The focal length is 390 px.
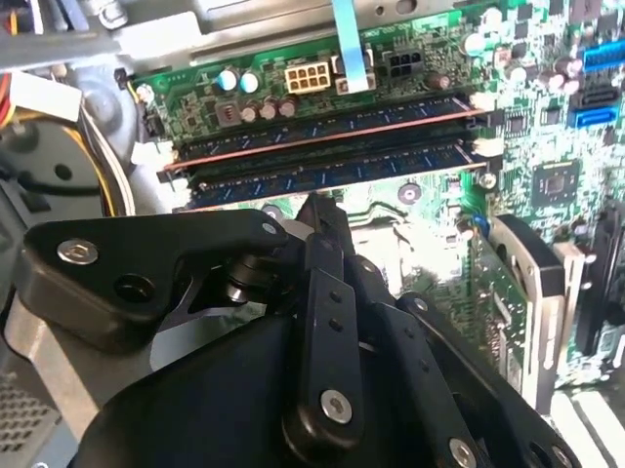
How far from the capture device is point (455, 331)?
0.110 m

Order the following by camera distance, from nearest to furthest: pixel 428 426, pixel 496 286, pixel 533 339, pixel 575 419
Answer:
1. pixel 428 426
2. pixel 533 339
3. pixel 496 286
4. pixel 575 419

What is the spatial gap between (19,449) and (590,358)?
30.4cm

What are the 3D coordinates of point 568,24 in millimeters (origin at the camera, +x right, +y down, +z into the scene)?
(107, -87, 159)

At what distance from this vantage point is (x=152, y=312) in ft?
0.220

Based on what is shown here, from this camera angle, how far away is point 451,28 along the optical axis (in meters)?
0.162

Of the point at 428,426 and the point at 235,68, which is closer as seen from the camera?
the point at 428,426

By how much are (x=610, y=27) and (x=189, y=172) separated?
19.4 cm

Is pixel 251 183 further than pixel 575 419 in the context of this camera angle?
No

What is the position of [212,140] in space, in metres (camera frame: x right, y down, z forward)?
(-0.048, -0.045, 0.186)

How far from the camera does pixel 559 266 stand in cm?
14.3

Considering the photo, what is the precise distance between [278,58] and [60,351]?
0.149m

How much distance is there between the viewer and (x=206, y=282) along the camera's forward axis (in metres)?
0.104

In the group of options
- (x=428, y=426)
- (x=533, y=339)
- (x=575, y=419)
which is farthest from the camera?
(x=575, y=419)

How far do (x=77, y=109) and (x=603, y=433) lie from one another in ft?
1.124

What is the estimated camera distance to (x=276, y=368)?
72mm

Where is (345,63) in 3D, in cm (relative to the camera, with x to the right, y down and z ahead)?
(1.4, -6.8, 15.4)

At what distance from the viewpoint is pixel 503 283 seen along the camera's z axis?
168 millimetres

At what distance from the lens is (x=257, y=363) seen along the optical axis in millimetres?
71

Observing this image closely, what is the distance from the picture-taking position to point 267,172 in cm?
19.1

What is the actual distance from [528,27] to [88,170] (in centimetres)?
23.1

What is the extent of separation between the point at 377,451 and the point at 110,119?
20.6cm

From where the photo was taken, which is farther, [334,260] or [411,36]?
[411,36]
